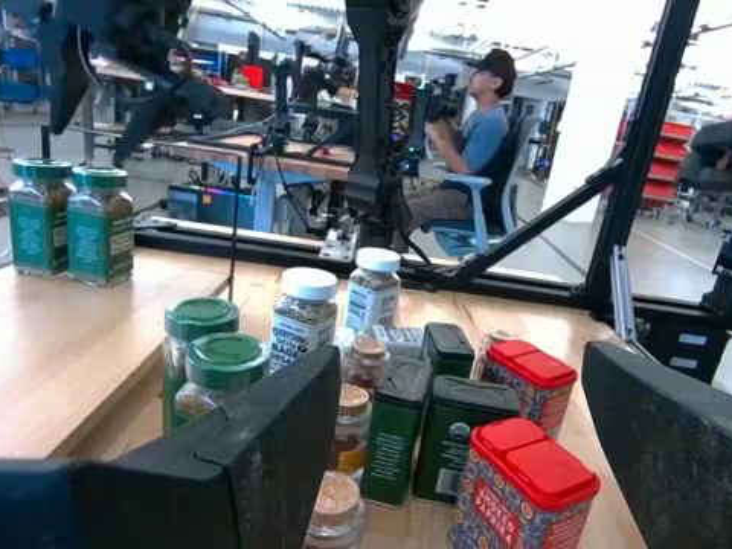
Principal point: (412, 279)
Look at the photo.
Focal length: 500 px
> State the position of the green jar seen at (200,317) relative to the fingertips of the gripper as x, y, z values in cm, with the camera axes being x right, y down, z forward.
(-13.8, 0.4, 19.0)
